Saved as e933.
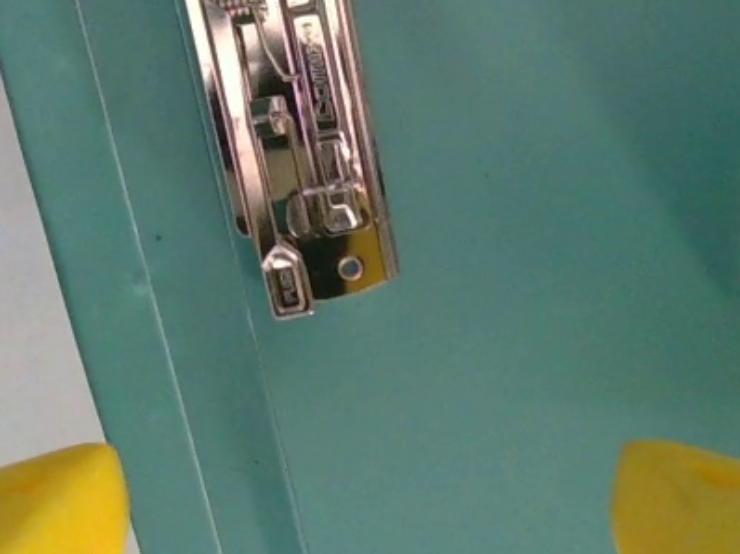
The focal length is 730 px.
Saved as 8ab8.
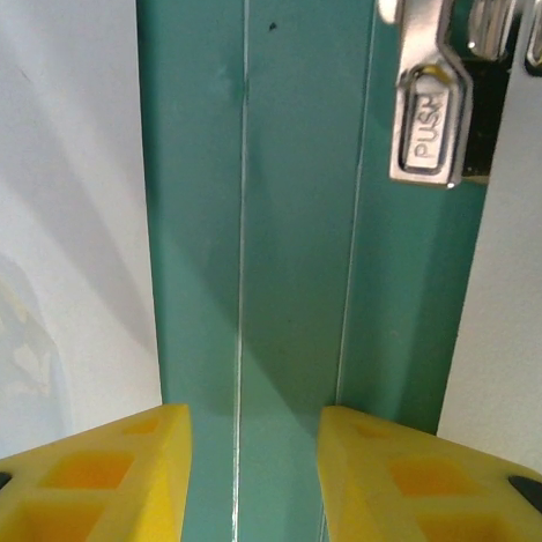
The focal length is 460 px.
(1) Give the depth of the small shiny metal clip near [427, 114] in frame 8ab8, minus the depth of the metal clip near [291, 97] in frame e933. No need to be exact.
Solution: -9 centimeters
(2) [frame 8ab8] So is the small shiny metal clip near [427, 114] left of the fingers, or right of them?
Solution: right
